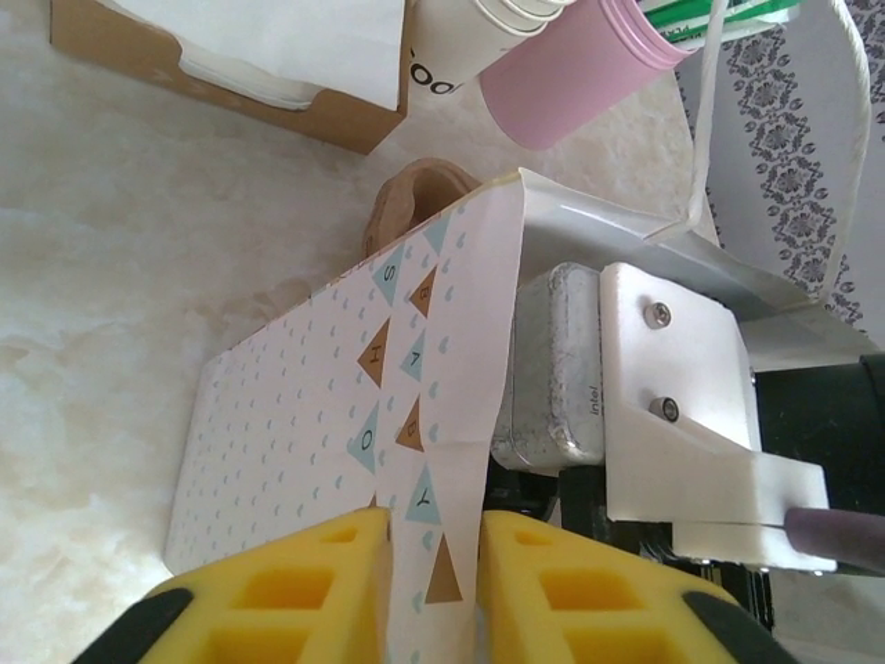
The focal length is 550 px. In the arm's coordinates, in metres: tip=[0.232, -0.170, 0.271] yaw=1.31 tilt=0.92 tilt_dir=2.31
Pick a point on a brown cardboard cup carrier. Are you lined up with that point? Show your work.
Brown cardboard cup carrier: at (87, 31)
Spot straight below the gripper: (433, 534)
Offset right in the image ≈ -0.078 m
Offset up in the image ≈ 0.248 m
Image right, in the arm's axes = (cos(yaw), sin(yaw)) = (cos(1.31), sin(1.31)) = (0.258, 0.966)
Image up, in the arm's axes = (-sin(yaw), cos(yaw)) = (-0.966, 0.258)
Move = offset right × image right + offset up × image up = -0.078 × (0.258, 0.966) + 0.248 × (-0.966, 0.258) = (-0.260, -0.011) m
Goal = tip + move = (0.232, -0.170) + (-0.260, -0.011) = (-0.028, -0.181) m
Length of the move = √((-0.260)² + (-0.011)²) = 0.260 m
Lined up (within 0.02 m)? 0.260 ≥ 0.02, so no
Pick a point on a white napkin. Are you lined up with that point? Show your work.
White napkin: at (271, 51)
Spot straight below the gripper: (433, 534)
Offset right in the image ≈ 0.017 m (measured in the arm's xy plane; from this camera angle, the point appears left of the landing spot)
Offset up in the image ≈ 0.270 m
Image right, in the arm's axes = (cos(yaw), sin(yaw)) = (cos(1.31), sin(1.31)) = (0.258, 0.966)
Image up, in the arm's axes = (-sin(yaw), cos(yaw)) = (-0.966, 0.258)
Move = offset right × image right + offset up × image up = 0.017 × (0.258, 0.966) + 0.270 × (-0.966, 0.258) = (-0.256, 0.086) m
Goal = tip + move = (0.232, -0.170) + (-0.256, 0.086) = (-0.024, -0.084) m
Length of the move = √((-0.256)² + 0.086²) = 0.270 m
Lined up (within 0.02 m)? 0.270 ≥ 0.02, so no
